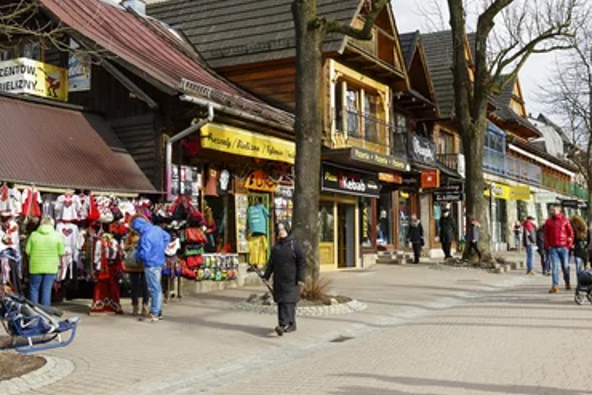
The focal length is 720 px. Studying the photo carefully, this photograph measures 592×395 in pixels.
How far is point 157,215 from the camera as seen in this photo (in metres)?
13.3

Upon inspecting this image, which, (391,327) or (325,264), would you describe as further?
(325,264)

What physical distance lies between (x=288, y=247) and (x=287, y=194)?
8856mm

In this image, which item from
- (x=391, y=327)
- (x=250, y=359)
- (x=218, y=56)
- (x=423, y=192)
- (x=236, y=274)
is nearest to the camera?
(x=250, y=359)

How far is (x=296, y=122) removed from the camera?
13.1 m

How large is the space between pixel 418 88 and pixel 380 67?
5871mm

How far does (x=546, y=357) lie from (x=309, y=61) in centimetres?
730

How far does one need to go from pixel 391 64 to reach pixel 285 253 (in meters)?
14.9

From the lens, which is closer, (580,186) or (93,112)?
(93,112)

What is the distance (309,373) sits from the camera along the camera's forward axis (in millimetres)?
7487

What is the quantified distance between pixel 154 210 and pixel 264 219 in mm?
4079

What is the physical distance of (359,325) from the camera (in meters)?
10.9

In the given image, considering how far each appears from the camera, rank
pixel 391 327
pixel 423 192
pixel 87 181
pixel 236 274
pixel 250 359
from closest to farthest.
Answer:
pixel 250 359 < pixel 391 327 < pixel 87 181 < pixel 236 274 < pixel 423 192

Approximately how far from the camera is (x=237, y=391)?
6.83 meters

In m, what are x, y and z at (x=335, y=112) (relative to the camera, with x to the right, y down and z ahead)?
(1.14, -2.46, 20.92)

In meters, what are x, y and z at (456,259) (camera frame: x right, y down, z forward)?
(5.00, 1.94, 22.24)

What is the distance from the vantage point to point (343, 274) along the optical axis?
20.0 metres

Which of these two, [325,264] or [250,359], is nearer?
[250,359]

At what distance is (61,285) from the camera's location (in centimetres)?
1297

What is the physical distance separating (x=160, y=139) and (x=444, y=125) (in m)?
20.4

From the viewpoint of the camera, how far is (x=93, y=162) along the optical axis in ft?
44.5

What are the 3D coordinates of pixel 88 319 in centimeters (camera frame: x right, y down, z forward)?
(-316, 186, 1129)

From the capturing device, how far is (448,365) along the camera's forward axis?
24.8 ft
